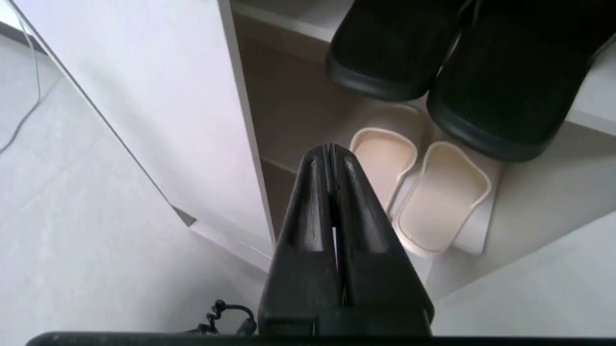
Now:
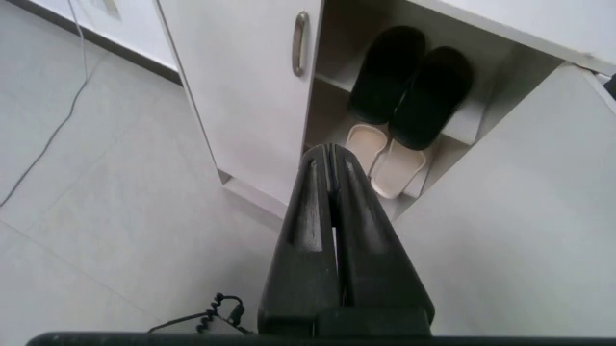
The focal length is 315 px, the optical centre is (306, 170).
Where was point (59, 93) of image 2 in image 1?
[10, 117]
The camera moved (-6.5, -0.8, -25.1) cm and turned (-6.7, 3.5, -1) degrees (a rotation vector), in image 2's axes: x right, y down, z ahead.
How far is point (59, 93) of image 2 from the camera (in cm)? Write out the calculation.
Match in image 1: (10, 117)
Lens distortion: small
With the camera's turn undone = (10, 117) rotated by (6.7, -3.5, 1) degrees = (-37, 68)
Disparity in x = -37 - 59 = -96 px
Pixels from centre = -37 - 306 = -343 px
Depth = (focal length * move right - pixels from centre * move ahead) / disparity = (315 * (-6.5) - (-343) * (-25.1)) / (-96) = (-2047.5 - 8609.3) / (-96) = -10656.8 / (-96) = 111.0 cm
